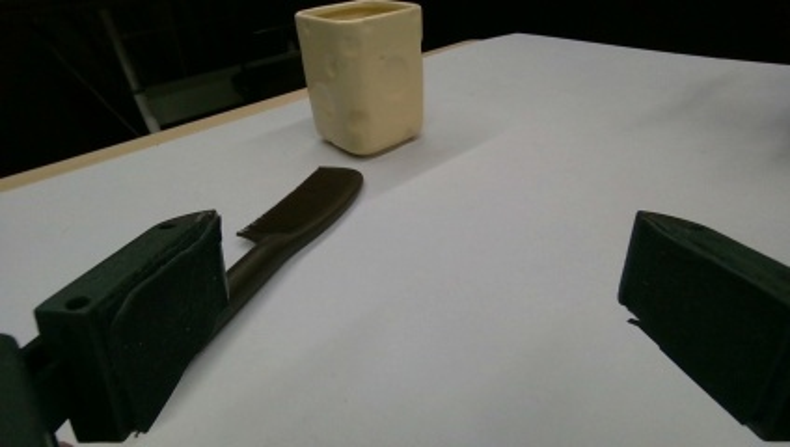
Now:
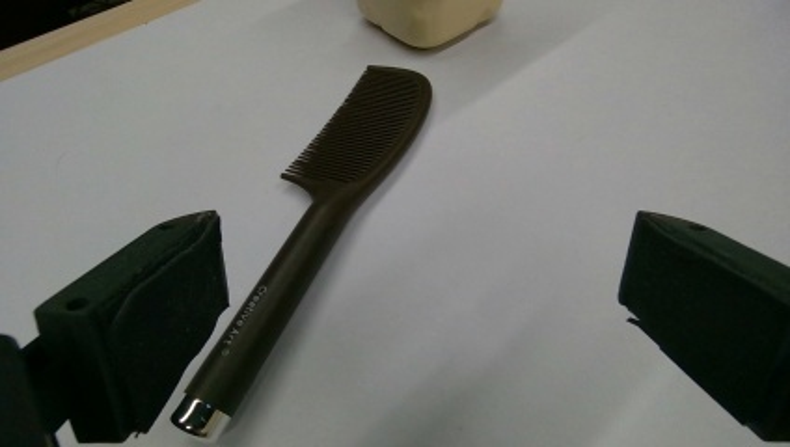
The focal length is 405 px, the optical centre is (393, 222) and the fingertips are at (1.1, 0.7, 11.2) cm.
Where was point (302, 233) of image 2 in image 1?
[239, 268]
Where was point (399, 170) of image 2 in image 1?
[332, 229]
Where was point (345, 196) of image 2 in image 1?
[281, 242]
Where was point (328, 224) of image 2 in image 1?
[262, 263]
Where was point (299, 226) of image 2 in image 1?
[239, 260]
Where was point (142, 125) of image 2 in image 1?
[136, 207]
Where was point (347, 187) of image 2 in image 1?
[284, 236]
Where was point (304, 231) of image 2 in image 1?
[241, 267]
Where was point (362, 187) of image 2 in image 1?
[297, 236]
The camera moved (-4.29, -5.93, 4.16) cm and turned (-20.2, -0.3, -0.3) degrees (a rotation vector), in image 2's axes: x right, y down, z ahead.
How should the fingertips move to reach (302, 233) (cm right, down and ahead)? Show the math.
Same point in image 1: (239, 268)
Lens distortion: small
Corrected for the turn = (239, 268) rotated by (20.2, 0.3, 0.3) degrees = (238, 122)
Disparity in y = 122 - 233 = -111 px
Pixels from centre = 122 - 222 = -100 px
Depth = (focal length * move down - pixels from centre * move ahead) / disparity = (405 * (-5.93) - (-100) * 4.16) / (-111) = (-2401.65 - (-416)) / (-111) = -1985.65 / (-111) = 17.9 cm
Right of the camera = (x - centre x) * depth / focal length = (302 - 393) * 17.9 / 405 = -4.0 cm
Down from the camera = (y - centre y) * depth / focal length = (233 - 222) * 17.9 / 405 = 0.5 cm
Offset = (right, down, depth) - fingertips = (-4.0, 0.5, 17.9) - (1.1, 0.7, 11.2) = (-5.1, -0.2, 6.7) cm
Between the fingers? no
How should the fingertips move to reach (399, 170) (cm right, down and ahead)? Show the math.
Same point in image 1: (332, 229)
Lens distortion: small
Corrected for the turn = (332, 229) rotated by (20.2, 0.3, 0.3) degrees = (331, 81)
Disparity in y = 81 - 170 = -89 px
Pixels from centre = 81 - 222 = -141 px
Depth = (focal length * move down - pixels from centre * move ahead) / disparity = (405 * (-5.93) - (-141) * 4.16) / (-89) = (-2401.65 - (-586.56)) / (-89) = -1815.09 / (-89) = 20.4 cm
Right of the camera = (x - centre x) * depth / focal length = (399 - 393) * 20.4 / 405 = 0.3 cm
Down from the camera = (y - centre y) * depth / focal length = (170 - 222) * 20.4 / 405 = -2.6 cm
Offset = (right, down, depth) - fingertips = (0.3, -2.6, 20.4) - (1.1, 0.7, 11.2) = (-0.8, -3.3, 9.2) cm
Between the fingers? no
